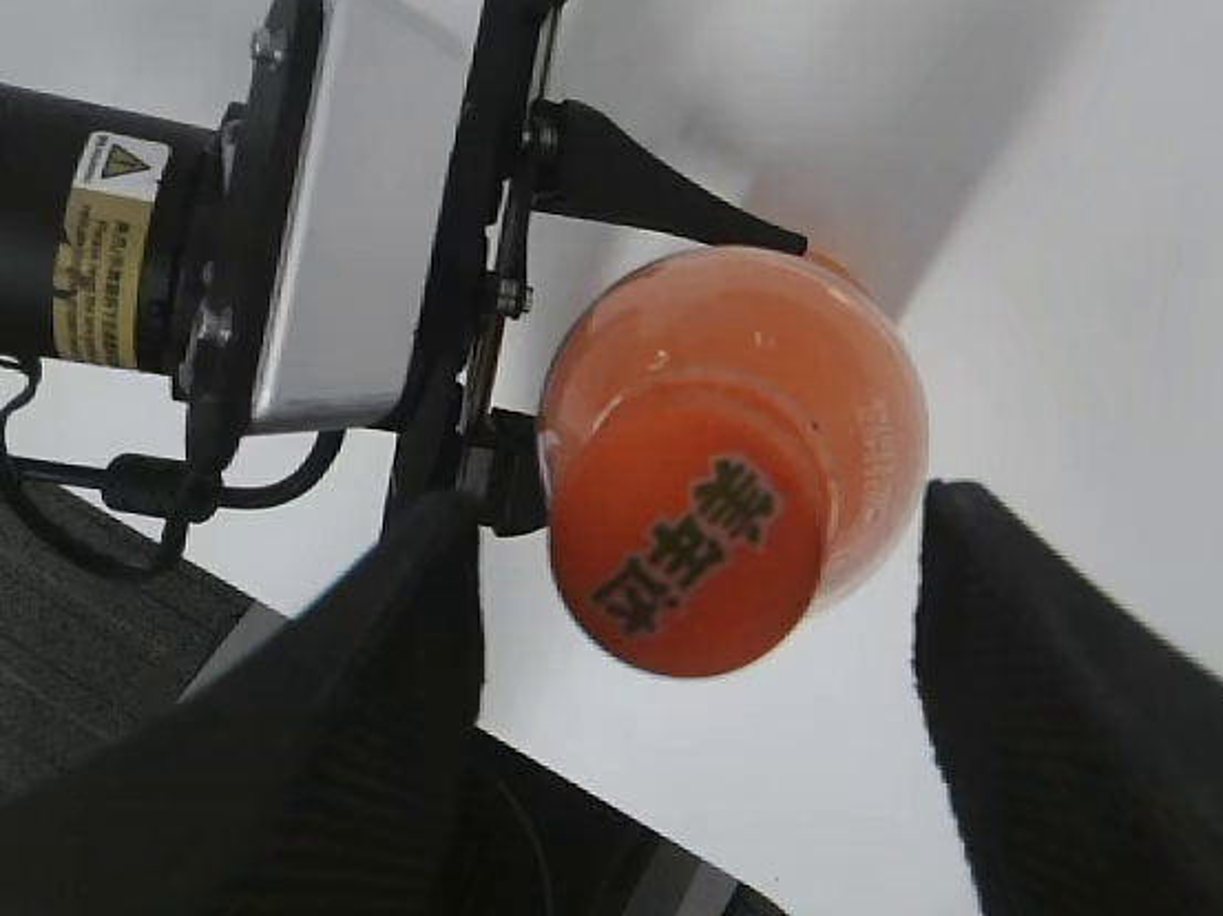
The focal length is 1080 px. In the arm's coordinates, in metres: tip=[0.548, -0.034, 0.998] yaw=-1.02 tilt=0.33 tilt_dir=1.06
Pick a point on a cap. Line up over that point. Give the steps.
Cap: at (704, 538)
Spot straight below the gripper: (702, 572)
Offset right in the picture ≈ 0.001 m
Offset up in the picture ≈ 0.008 m
Picture right, in the arm's axes = (cos(yaw), sin(yaw)) = (cos(-1.02), sin(-1.02)) = (0.523, -0.852)
Picture up, in the arm's axes = (-sin(yaw), cos(yaw)) = (0.852, 0.523)
Move = offset right × picture right + offset up × picture up = 0.001 × (0.523, -0.852) + 0.008 × (0.852, 0.523) = (0.007, 0.003) m
Goal = tip + move = (0.548, -0.034) + (0.007, 0.003) = (0.555, -0.031) m
Length of the move = √(0.007² + 0.003²) = 0.008 m
Lined up before moving (within 0.02 m)? 0.008 < 0.02, so yes
